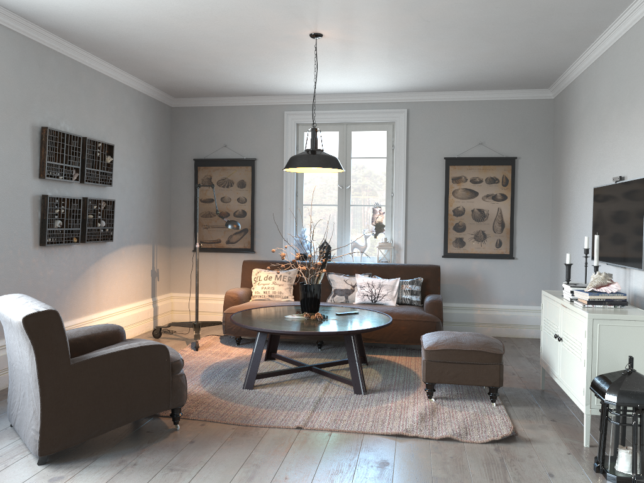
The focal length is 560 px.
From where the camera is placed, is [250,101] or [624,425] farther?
[250,101]

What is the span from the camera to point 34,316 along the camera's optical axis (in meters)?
2.75

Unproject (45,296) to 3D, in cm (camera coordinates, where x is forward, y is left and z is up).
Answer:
(458, 227, -48)

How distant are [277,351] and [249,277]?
1058 mm

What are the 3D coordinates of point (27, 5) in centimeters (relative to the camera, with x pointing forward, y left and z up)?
(391, 206, 163)

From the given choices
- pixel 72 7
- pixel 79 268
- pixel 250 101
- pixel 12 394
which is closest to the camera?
pixel 12 394

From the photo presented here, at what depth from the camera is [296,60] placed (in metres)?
5.12

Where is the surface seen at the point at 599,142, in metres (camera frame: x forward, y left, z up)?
(4.58, -2.28, 0.78)

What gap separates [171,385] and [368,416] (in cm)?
125

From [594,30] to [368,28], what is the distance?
5.63ft

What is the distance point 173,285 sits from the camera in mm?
6922

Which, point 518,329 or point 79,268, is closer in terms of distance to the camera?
point 79,268

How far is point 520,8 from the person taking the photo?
3.84m

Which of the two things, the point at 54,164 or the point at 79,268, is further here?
the point at 79,268

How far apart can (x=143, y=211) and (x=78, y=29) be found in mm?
2273

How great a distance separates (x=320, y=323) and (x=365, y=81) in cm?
286

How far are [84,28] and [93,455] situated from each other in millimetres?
3187

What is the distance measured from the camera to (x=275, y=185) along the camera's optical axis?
6675 mm

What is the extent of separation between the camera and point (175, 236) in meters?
6.90

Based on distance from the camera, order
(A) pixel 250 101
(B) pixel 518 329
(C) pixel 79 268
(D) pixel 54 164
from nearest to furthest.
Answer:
(D) pixel 54 164
(C) pixel 79 268
(B) pixel 518 329
(A) pixel 250 101

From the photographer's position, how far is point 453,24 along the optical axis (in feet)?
13.7

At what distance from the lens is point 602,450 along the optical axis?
2.80m

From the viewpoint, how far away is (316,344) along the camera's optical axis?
5678 mm
